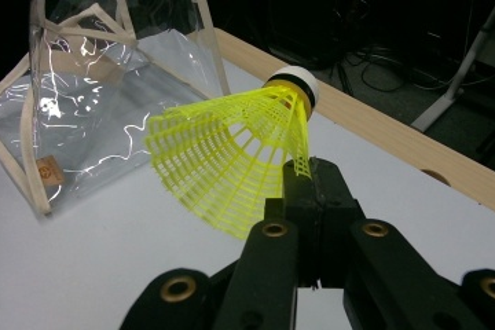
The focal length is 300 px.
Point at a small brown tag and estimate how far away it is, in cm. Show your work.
Position in the image: (48, 168)
Edge pixels: (45, 157), (54, 184)
Size in the image = √((54 − 45)² + (184 − 157)²) = 28 px
Real size ≈ 3.0 cm
Distance from the camera = focal length × real size ÷ size in the image = 300 × 3.0 ÷ 28 = 32.1 cm
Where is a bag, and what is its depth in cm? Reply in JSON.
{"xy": [124, 59], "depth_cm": 37.5}
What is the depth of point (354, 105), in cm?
48.4
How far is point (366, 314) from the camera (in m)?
0.068
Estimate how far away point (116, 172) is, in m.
0.340
